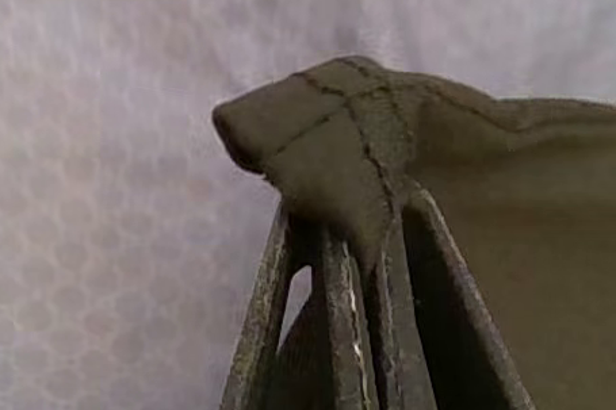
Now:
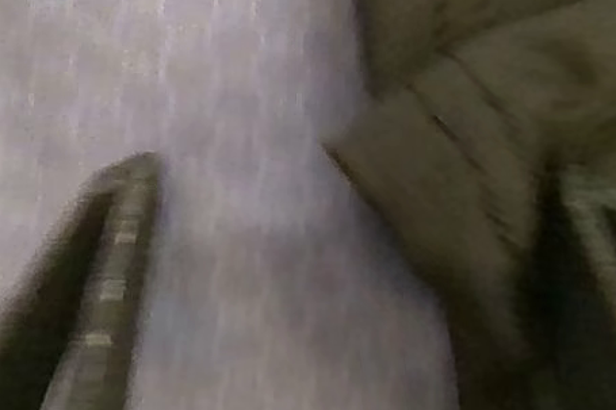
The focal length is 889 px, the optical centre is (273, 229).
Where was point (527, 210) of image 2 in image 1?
moved
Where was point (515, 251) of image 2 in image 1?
moved
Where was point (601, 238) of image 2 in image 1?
on the gripper
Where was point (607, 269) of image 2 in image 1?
on the gripper
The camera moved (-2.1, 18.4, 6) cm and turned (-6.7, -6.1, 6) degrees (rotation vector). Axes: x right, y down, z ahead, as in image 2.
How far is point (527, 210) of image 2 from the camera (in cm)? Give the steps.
In image 1: it moved, so can't triangulate
Depth by eye ~ 9.0 cm
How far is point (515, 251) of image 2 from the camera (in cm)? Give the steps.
In image 1: it moved, so can't triangulate
Depth by eye ~ 9.0 cm
